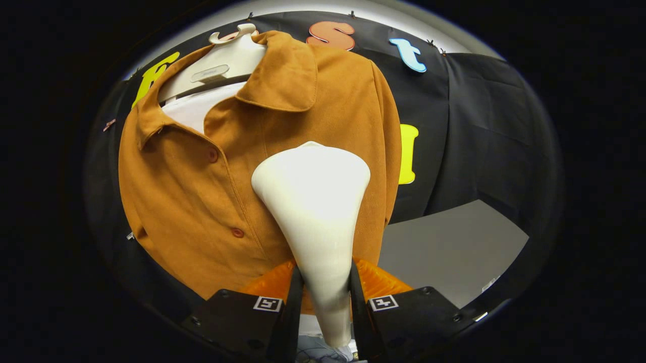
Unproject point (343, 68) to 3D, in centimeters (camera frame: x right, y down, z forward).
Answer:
(1.9, -15.1, 13.4)

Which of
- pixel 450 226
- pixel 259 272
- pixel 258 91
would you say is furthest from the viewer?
pixel 450 226

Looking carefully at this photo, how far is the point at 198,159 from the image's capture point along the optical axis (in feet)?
0.402

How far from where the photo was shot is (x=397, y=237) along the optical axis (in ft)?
1.082

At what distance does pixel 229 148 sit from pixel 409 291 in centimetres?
18.5

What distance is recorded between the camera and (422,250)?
28.0 centimetres

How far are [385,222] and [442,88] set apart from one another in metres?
0.951

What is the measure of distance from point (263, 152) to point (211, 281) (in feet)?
0.803

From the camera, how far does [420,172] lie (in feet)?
2.498

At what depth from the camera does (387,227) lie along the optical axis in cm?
36.8

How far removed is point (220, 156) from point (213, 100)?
0.068 meters

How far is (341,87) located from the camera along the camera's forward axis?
0.138 meters

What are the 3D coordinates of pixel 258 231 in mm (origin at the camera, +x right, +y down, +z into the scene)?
(-75, 54, 165)

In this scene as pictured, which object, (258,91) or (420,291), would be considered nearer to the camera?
(420,291)

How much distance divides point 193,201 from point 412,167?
0.841 metres

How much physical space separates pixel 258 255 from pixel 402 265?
25.0 cm

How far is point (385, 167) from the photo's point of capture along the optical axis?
179 millimetres

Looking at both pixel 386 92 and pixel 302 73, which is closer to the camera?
pixel 302 73

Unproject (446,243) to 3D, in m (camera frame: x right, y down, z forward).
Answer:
(0.272, 0.143, 0.283)

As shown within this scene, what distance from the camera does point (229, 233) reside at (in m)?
0.159

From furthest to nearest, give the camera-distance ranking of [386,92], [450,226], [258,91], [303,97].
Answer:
[450,226] > [386,92] > [303,97] > [258,91]

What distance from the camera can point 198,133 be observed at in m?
0.101

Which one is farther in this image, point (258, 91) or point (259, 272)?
point (259, 272)
